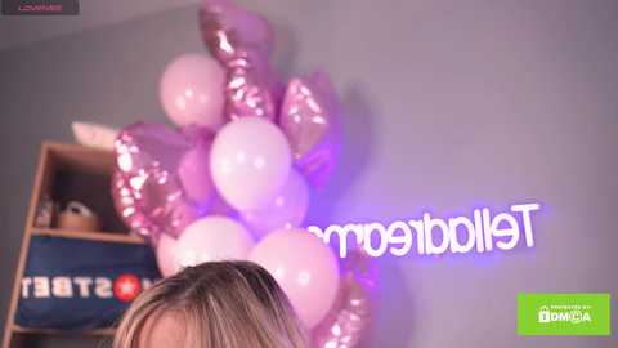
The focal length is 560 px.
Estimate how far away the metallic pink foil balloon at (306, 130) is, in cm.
150.2
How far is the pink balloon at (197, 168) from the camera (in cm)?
154.2
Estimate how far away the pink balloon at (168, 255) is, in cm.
156.9
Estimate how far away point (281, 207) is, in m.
1.51
